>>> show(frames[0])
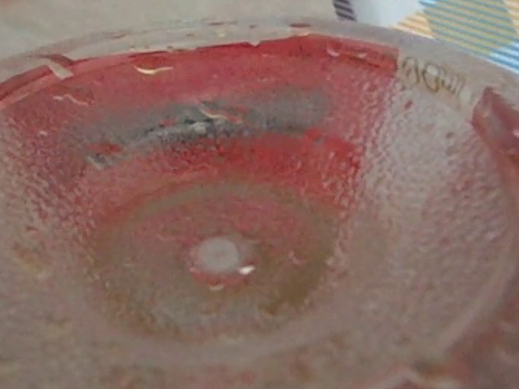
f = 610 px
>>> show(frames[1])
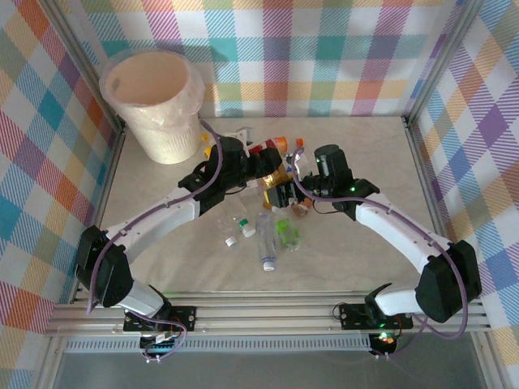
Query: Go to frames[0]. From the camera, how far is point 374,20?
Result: 76.2 cm.
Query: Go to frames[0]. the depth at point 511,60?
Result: 65.3 cm.
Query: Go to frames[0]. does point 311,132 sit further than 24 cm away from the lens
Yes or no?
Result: No.
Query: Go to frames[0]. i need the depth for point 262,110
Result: 14.3 cm.
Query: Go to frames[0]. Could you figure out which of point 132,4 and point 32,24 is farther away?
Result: Point 132,4.
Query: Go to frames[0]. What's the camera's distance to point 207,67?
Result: 14.4 cm.
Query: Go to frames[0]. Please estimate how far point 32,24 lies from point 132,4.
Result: 9.9 cm.
